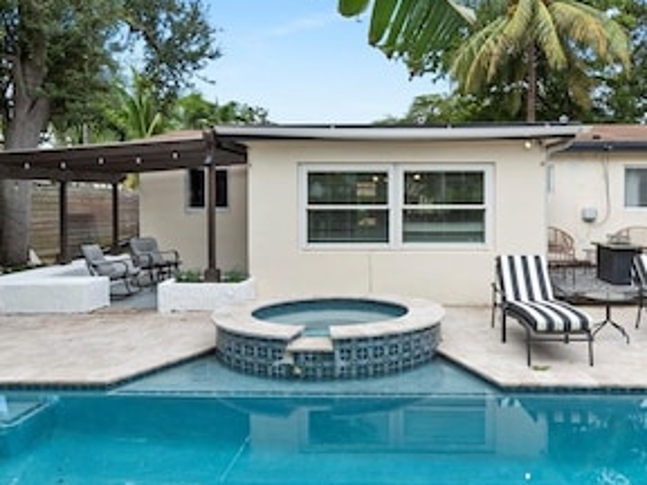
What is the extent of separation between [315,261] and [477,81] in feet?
42.6

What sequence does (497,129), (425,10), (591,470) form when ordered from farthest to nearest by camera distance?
(497,129), (591,470), (425,10)

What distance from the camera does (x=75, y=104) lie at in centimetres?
1726

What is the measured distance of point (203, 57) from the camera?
65.4ft

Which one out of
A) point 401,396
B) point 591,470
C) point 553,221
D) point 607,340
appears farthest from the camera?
point 553,221

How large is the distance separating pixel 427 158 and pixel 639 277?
4.38 meters

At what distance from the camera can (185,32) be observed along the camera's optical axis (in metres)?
19.3

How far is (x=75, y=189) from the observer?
22073 millimetres

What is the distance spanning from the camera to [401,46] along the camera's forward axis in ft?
8.49

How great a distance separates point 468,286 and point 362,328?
455 centimetres

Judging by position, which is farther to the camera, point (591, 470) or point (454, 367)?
point (454, 367)

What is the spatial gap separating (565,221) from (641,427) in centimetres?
1069

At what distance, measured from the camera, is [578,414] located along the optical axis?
6.64 metres

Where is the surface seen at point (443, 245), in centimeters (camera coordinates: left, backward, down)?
(-243, -1193, 5)

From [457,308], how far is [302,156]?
422 cm

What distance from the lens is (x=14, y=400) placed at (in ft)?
24.6

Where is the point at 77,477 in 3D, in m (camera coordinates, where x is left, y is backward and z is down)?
(2.16, -5.83, 2.09)

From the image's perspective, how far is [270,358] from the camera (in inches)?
319

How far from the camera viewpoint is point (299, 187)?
12083mm

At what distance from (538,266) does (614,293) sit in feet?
10.0

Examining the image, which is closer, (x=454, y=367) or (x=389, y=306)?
(x=454, y=367)

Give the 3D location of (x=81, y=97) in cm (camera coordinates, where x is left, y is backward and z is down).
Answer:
(652, -1733, -402)

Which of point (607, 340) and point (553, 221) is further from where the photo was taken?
point (553, 221)
